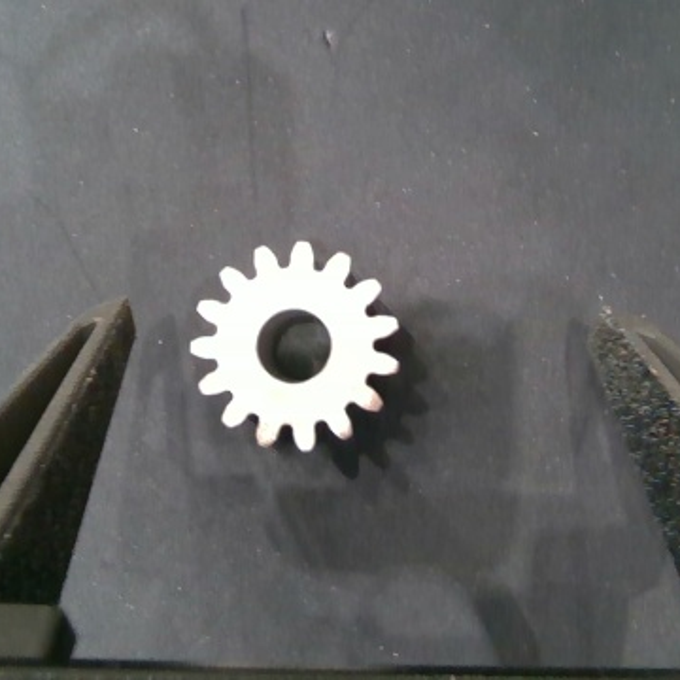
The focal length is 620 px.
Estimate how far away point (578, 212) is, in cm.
14.4
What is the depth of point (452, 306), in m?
0.146
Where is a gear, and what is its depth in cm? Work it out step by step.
Pixel: (293, 291)
Edge pixels: (294, 248), (294, 437)
Span in pixels = 437 - 248 = 189 px
Real span ≈ 3.8 cm
Distance from the camera = focal length * real span / span in pixels = 620 * 3.8 / 189 = 12.5 cm
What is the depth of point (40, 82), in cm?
15.2
